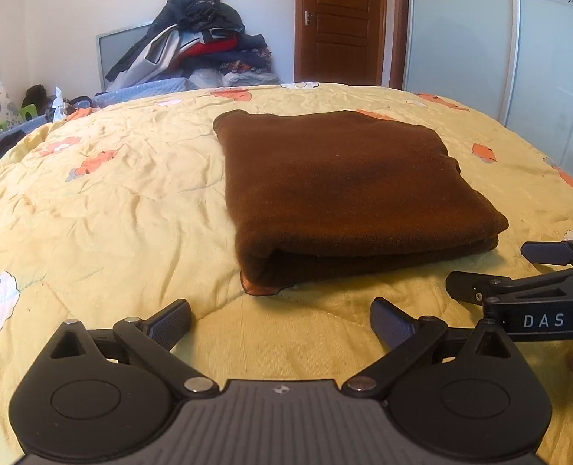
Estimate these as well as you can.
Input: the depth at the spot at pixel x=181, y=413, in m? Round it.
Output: 0.05 meters.
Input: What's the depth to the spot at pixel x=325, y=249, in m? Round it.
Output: 0.15 meters.
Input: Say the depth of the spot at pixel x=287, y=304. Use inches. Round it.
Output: 6 inches.
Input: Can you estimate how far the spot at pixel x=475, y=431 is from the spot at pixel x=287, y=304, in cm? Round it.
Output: 12 centimeters.
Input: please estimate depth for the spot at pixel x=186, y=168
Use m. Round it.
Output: 0.28 meters.
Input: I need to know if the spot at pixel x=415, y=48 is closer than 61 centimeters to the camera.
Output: No.
